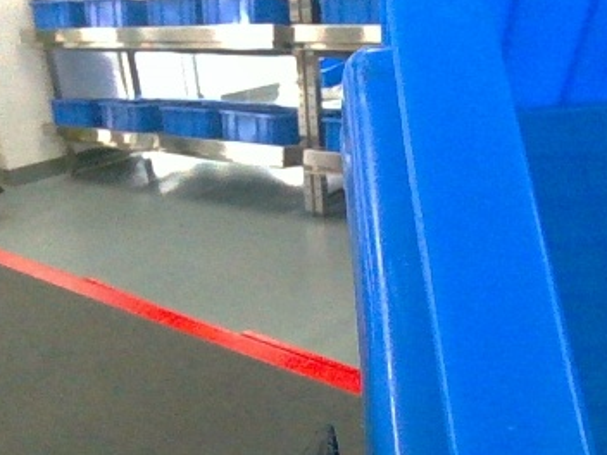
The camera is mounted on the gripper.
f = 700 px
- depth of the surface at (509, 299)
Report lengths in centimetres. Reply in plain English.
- The surface at (509, 299) has a depth from the camera of 7.7 cm.
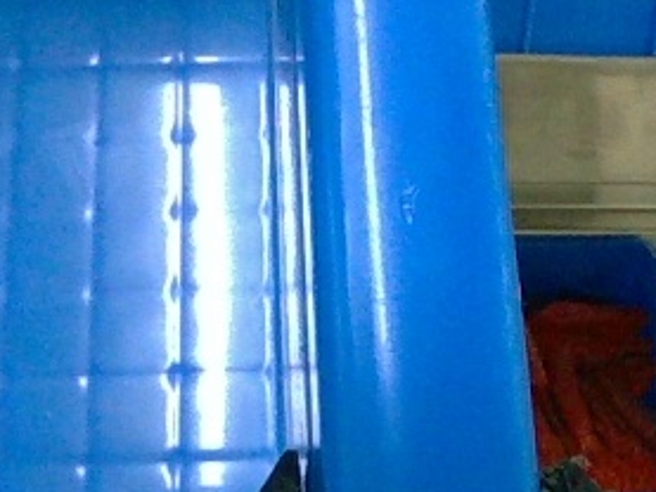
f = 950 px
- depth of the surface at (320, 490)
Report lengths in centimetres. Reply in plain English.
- The surface at (320, 490) has a depth from the camera of 8.0 cm.
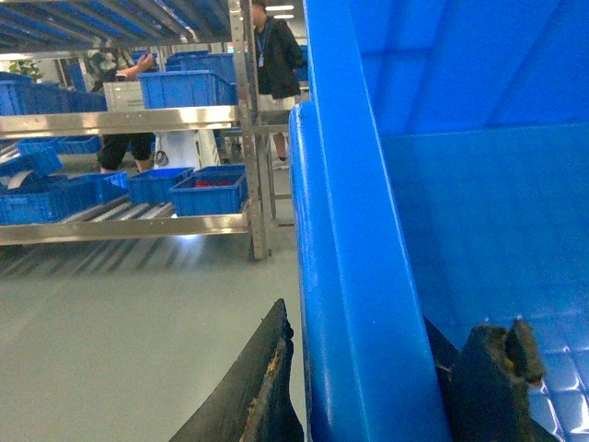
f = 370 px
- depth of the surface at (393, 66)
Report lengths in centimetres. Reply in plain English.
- The surface at (393, 66) has a depth from the camera of 21.7 cm.
